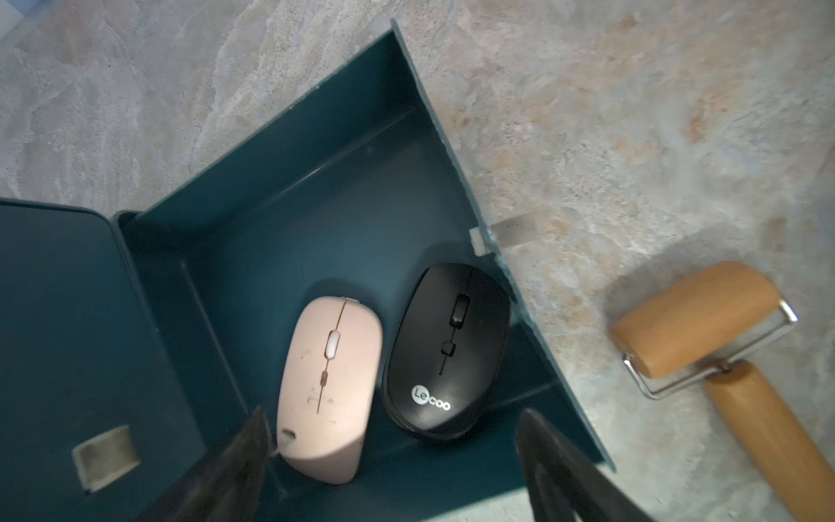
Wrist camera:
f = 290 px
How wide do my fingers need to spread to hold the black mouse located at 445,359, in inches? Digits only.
2.2
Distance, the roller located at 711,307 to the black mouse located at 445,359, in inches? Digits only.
4.9
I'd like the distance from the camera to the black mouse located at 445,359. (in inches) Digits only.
6.2
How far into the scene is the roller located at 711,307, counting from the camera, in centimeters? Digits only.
13.2
